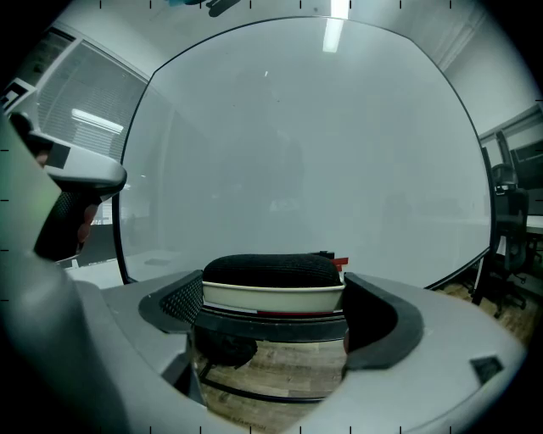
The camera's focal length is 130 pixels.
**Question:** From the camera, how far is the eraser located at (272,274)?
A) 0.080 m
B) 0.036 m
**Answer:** A

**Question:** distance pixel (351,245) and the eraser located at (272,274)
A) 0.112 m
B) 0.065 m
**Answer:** A

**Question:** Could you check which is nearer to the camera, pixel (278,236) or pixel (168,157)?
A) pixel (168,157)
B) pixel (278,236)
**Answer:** B

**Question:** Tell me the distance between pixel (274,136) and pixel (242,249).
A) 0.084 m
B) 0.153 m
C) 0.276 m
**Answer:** B

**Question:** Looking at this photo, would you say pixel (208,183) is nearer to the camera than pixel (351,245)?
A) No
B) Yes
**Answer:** A

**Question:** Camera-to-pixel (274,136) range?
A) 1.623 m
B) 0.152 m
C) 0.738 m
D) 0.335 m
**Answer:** B

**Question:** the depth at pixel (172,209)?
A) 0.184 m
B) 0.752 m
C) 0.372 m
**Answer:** A

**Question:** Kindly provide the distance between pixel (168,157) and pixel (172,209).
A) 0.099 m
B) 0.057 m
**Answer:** A

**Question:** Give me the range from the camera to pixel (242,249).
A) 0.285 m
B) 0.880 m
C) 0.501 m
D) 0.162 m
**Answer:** D

